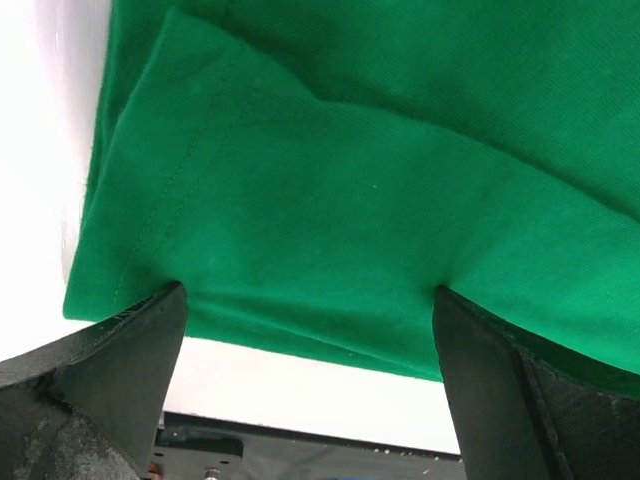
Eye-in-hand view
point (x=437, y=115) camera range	4.2 in
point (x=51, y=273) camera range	5.8 in
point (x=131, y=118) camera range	4.0 in
